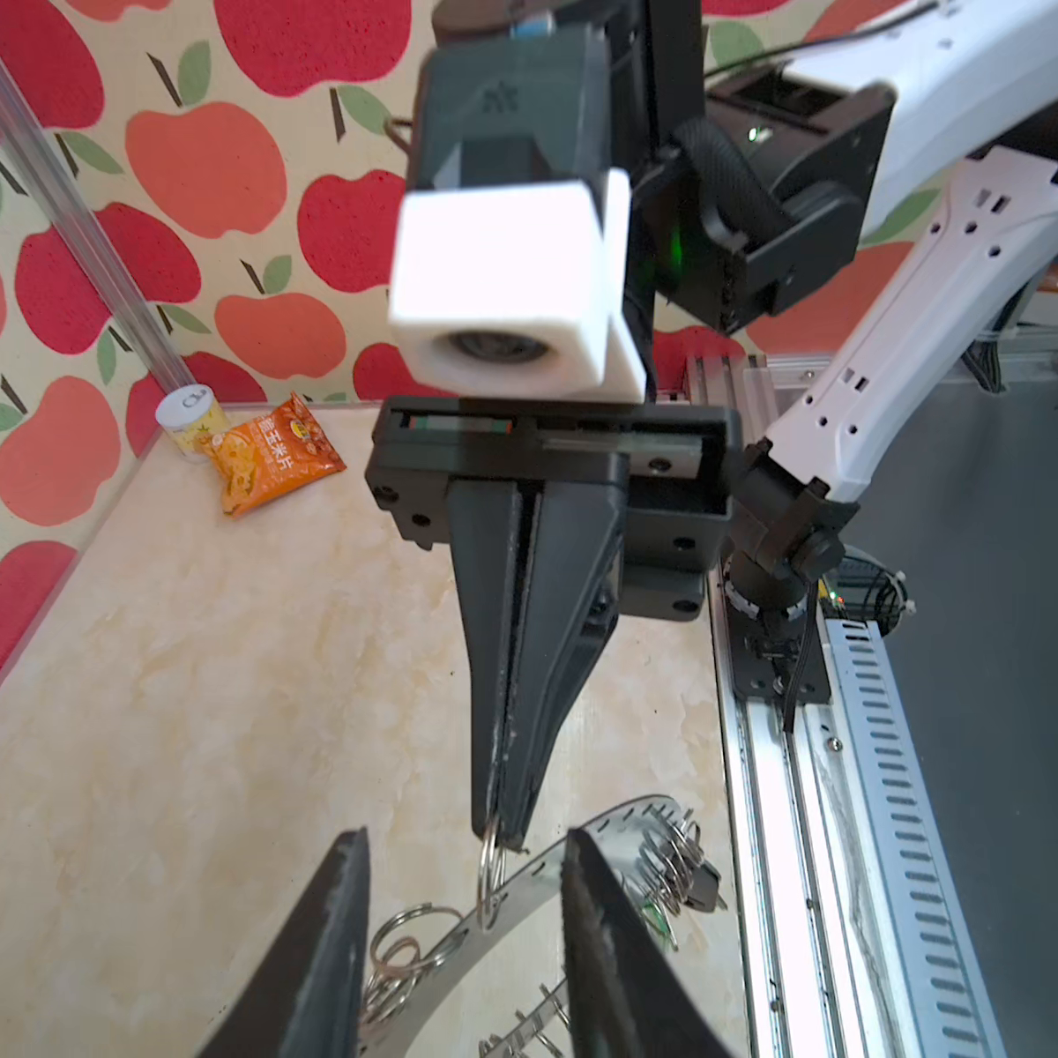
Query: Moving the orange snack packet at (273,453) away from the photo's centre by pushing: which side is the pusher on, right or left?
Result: right
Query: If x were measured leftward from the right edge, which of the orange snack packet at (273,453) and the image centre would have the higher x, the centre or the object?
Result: the object
